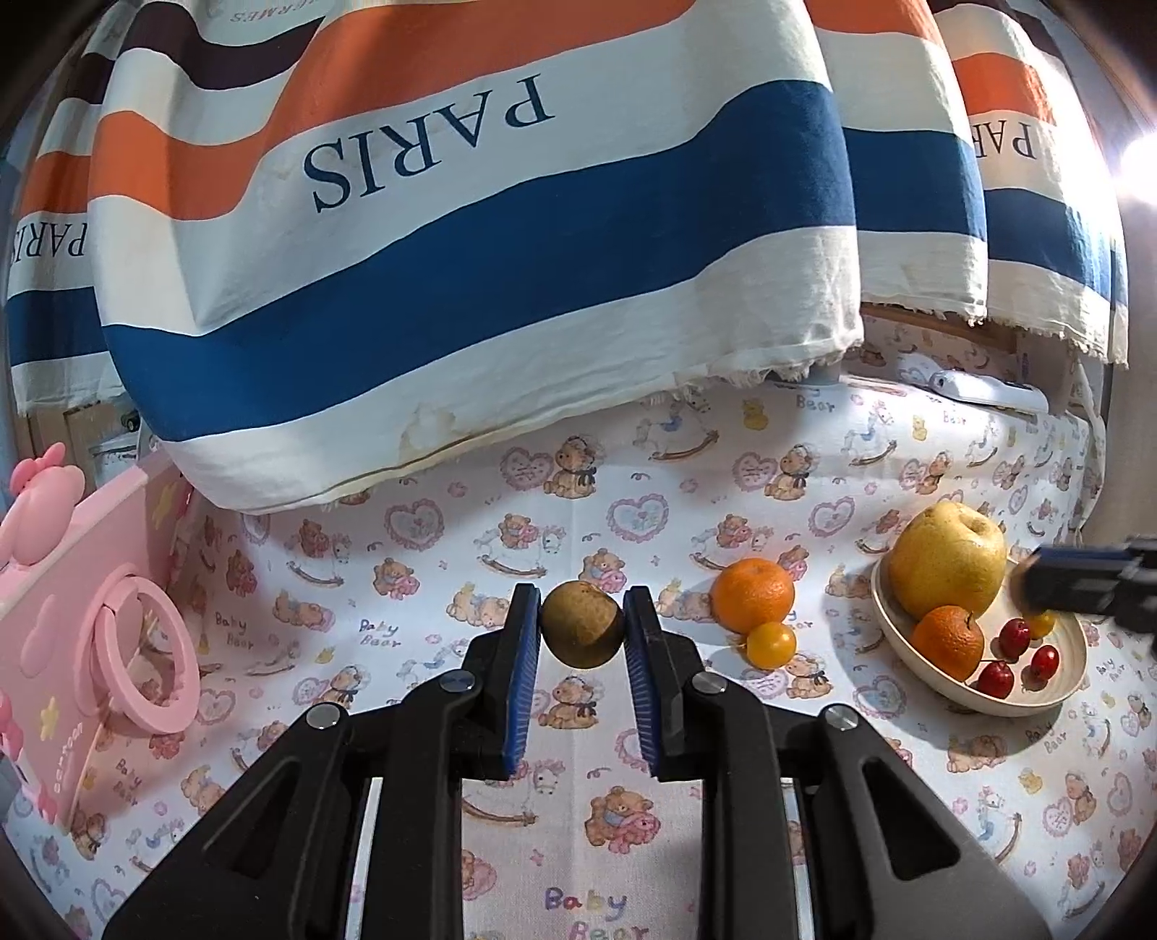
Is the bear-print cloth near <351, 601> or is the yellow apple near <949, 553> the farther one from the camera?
The bear-print cloth.
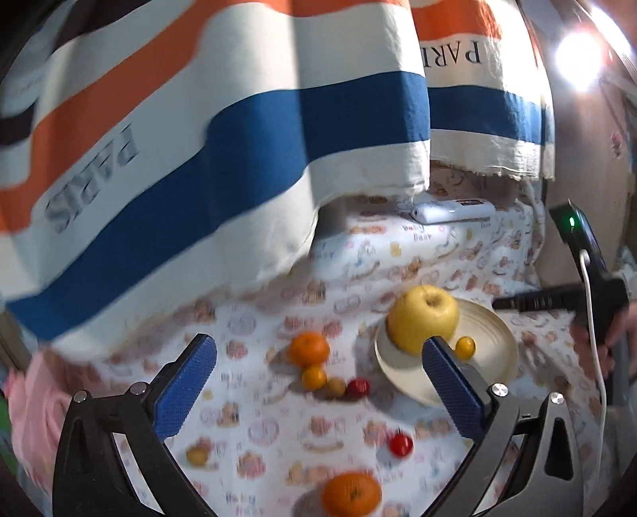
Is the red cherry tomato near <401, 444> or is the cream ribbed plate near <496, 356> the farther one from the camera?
The cream ribbed plate.
